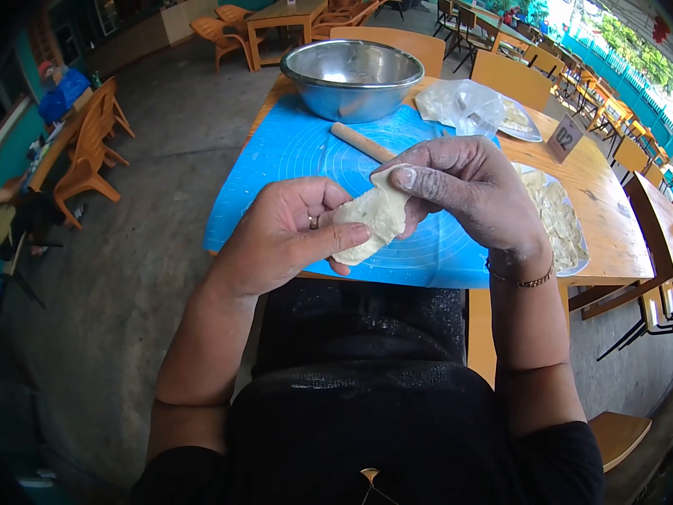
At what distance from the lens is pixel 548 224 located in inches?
14.00

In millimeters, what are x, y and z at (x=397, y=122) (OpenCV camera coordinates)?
(118, -258, 456)

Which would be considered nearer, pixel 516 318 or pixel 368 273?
pixel 516 318

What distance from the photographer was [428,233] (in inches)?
13.72

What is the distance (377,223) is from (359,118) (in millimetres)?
341

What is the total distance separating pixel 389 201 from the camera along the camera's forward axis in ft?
0.587

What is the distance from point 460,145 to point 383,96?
0.332 meters

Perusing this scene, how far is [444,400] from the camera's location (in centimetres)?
20.0

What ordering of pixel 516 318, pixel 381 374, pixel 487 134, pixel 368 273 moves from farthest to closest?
1. pixel 487 134
2. pixel 368 273
3. pixel 381 374
4. pixel 516 318

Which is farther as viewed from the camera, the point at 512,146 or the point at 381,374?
the point at 512,146

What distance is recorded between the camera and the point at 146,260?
117.8 centimetres

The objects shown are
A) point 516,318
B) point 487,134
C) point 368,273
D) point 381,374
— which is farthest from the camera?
point 487,134

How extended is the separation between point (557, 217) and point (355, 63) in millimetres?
564

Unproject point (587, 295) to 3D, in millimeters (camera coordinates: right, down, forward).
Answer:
(1186, 194, 777)

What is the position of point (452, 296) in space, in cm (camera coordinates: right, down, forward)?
(24.5, 9.2, 50.3)

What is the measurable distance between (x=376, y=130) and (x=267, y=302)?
15.78 inches

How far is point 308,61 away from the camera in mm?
460

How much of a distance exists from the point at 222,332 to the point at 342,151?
34.3cm

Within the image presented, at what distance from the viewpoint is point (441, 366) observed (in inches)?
9.67

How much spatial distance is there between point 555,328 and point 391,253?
0.226 meters

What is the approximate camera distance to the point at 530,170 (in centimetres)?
39.6

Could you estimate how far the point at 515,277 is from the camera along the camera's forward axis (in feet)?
0.588
